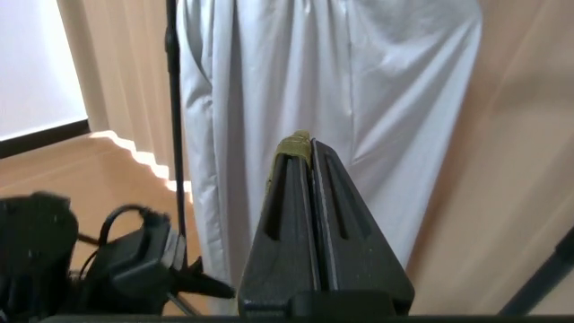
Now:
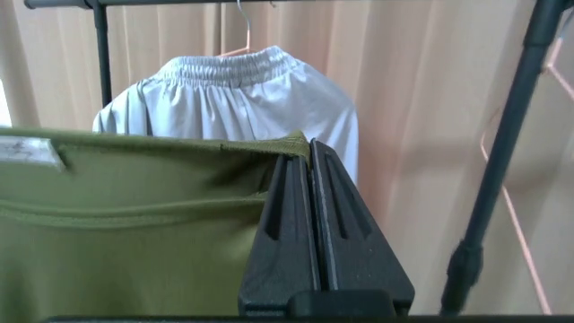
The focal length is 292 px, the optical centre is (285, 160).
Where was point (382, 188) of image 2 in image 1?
[468, 123]
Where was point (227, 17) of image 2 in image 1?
out of view
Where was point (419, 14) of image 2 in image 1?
out of view
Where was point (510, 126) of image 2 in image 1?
out of view
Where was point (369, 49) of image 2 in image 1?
out of view
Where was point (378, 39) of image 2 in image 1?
out of view
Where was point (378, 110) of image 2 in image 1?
[487, 28]
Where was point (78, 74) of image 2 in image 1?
out of view
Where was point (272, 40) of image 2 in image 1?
out of view
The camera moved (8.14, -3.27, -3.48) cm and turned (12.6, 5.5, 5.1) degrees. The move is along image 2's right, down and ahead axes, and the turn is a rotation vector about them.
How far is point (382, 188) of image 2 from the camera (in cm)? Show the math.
Same point in image 1: (468, 123)
Lens distortion: small
Corrected for the turn = (468, 123) rotated by (-12.6, -5.5, -5.1) degrees = (429, 174)
Shift in x = 429 − 382 = 47 px
Pixels from centre = 429 − 285 = 144 px
Depth = (focal length × move right − pixels from centre × move ahead) ÷ shift = (292 × 8.14 − 144 × (-3.48)) ÷ 47 = (2376.88 − (-501.12)) ÷ 47 = 2878 ÷ 47 = 61.2 cm
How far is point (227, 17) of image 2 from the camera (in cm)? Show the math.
Same point in image 1: out of view, so can't triangulate
Depth ≈ 59.5 cm
